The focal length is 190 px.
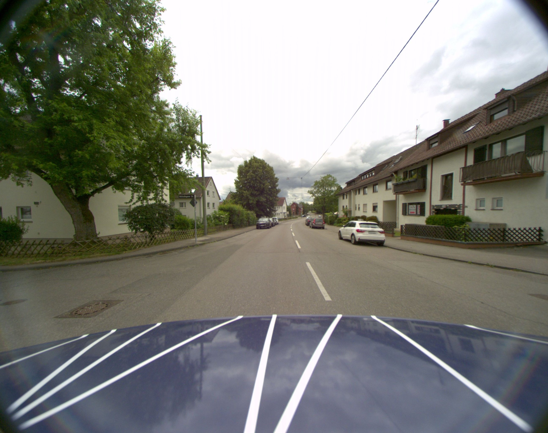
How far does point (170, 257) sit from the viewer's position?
8777mm

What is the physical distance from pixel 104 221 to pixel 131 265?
944cm

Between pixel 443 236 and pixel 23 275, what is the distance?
58.3 feet

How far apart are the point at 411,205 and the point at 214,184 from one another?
131ft

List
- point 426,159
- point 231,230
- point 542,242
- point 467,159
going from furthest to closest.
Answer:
point 231,230 > point 426,159 > point 467,159 > point 542,242

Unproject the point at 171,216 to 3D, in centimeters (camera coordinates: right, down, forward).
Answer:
(-652, -14, 1213)

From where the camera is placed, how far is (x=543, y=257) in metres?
6.87

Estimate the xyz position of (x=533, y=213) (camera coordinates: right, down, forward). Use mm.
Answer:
(12466, -245, 9287)

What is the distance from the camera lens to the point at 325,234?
14226 millimetres

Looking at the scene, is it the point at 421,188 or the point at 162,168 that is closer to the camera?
the point at 162,168

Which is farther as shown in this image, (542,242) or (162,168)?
(162,168)

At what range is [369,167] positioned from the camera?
30459 millimetres

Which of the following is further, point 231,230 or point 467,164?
point 231,230

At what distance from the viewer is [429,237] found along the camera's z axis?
37.0 feet

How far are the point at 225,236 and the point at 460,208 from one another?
17372mm

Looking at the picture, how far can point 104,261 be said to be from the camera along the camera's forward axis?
789cm

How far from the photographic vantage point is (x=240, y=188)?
44.1 metres

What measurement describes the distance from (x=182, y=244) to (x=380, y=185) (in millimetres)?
24715

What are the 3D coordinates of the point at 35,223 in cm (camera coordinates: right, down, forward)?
(-1603, 31, 1288)

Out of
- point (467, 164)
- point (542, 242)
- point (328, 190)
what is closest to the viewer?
point (542, 242)

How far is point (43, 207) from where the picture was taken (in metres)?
12.8

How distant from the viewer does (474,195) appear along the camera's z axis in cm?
1232

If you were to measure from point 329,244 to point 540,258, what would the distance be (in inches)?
279
